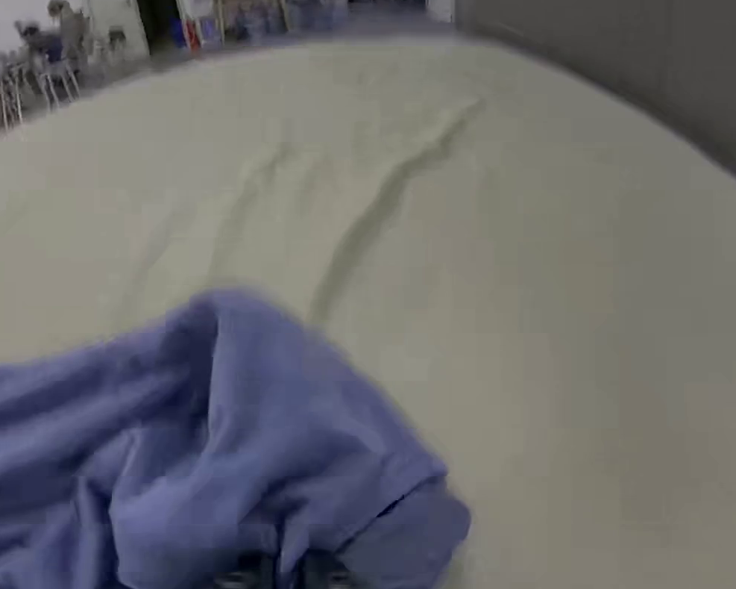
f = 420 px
Input: need distance the point at (1, 346) to the point at (458, 402)
(1) 29.5 cm (2) 20.2 cm
Output: (1)
Input: Which has the larger depth value, the point at (76, 170) or the point at (1, 346)?
(1) the point at (76, 170) (2) the point at (1, 346)
Output: (1)
Input: How far is the point at (289, 6) from me, looking through this camera?
(1) 793.3 cm (2) 520.5 cm (3) 341.5 cm
Output: (2)
Input: Between the point at (524, 500) and the point at (215, 232), what's closest to the camera?
(1) the point at (215, 232) (2) the point at (524, 500)
Output: (2)
